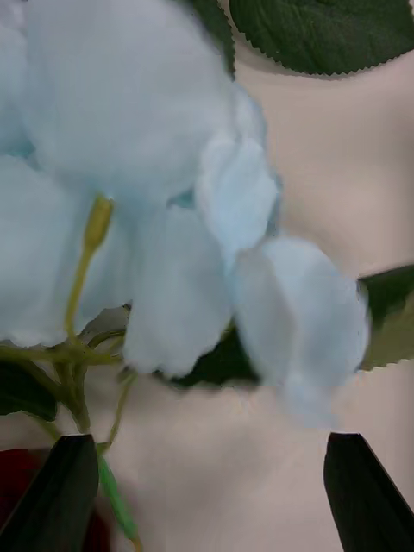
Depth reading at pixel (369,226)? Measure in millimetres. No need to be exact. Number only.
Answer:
134
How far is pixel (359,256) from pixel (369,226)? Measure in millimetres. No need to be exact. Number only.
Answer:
13
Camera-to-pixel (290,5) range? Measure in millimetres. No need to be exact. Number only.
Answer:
124
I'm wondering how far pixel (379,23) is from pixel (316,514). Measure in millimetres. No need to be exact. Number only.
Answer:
192
